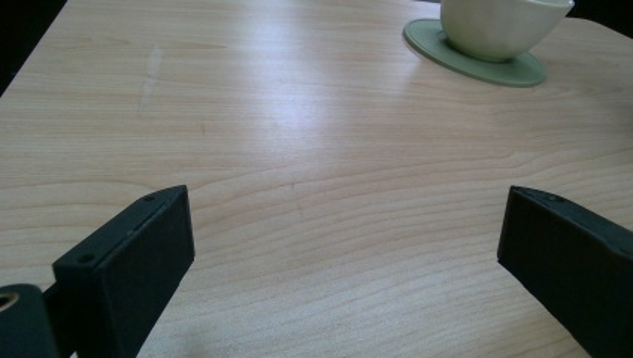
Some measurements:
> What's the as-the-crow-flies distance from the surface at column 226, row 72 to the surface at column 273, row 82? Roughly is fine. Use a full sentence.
Between the surface at column 226, row 72 and the surface at column 273, row 82, the distance is 0.04 meters.
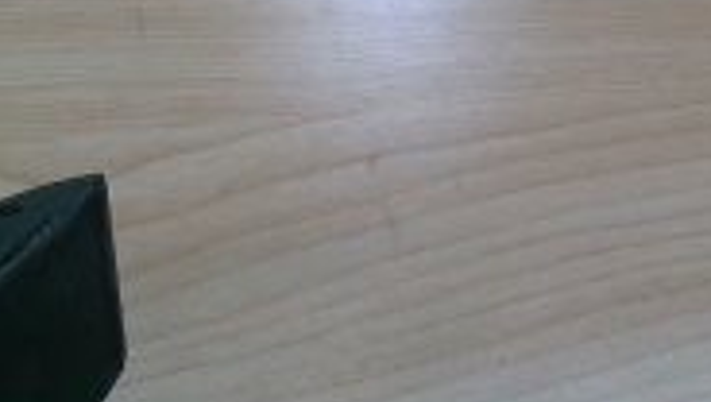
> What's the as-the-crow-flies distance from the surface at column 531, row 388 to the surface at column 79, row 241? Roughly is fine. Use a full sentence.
Between the surface at column 531, row 388 and the surface at column 79, row 241, the distance is 0.08 meters.
